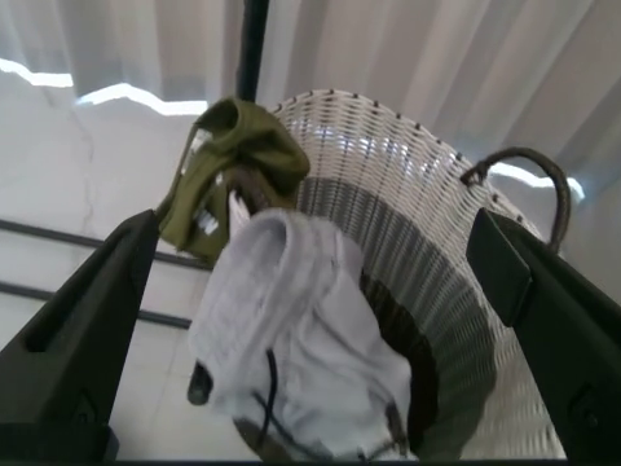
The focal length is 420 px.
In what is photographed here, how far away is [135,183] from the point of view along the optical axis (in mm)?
992

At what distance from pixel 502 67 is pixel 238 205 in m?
0.97

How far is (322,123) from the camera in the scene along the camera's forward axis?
63.1 centimetres

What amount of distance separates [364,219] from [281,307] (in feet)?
1.49

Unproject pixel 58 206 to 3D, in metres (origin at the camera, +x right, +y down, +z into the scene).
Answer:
(-0.569, -0.060, 0.897)

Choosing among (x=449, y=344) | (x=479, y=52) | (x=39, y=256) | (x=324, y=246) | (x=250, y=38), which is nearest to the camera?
(x=324, y=246)

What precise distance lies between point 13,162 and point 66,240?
0.30m

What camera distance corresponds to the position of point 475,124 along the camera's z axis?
121.2cm

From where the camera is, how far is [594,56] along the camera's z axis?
1.03m

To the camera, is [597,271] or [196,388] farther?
[597,271]

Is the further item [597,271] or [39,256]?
[597,271]

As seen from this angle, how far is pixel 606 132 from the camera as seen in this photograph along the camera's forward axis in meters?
1.18

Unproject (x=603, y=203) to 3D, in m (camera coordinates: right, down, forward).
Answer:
(0.742, -0.074, 1.096)

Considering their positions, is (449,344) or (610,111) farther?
(610,111)

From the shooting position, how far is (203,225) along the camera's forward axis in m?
0.44

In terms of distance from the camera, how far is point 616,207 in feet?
3.48

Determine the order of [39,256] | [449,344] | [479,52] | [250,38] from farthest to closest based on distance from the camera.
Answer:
[479,52] → [39,256] → [449,344] → [250,38]

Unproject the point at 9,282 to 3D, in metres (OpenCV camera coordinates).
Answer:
(-0.581, 0.096, 0.758)

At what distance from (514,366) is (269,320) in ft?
1.00

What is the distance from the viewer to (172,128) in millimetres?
1160

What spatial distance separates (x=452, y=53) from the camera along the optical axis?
1065 mm

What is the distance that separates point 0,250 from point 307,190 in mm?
639

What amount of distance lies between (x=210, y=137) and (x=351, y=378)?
252mm
